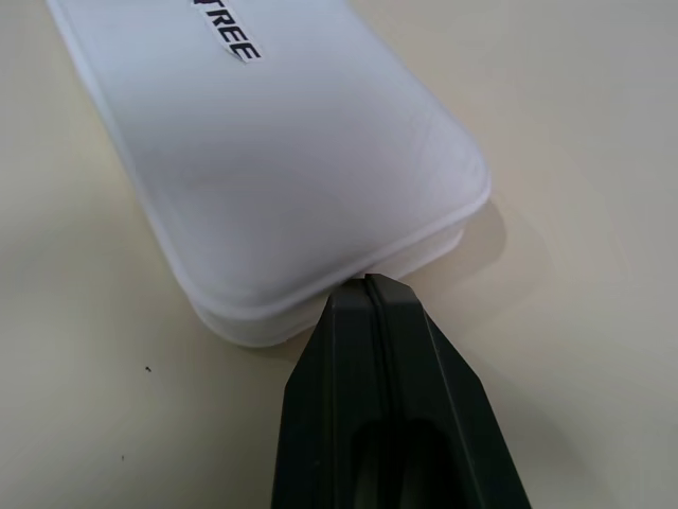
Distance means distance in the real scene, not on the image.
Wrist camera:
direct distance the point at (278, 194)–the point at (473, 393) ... 56 mm.
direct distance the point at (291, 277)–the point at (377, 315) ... 21 mm.
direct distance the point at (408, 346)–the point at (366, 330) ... 7 mm.
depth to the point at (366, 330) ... 68 mm.
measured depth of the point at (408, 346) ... 65 mm.
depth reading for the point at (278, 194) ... 91 mm.
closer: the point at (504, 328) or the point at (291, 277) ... The point at (291, 277).
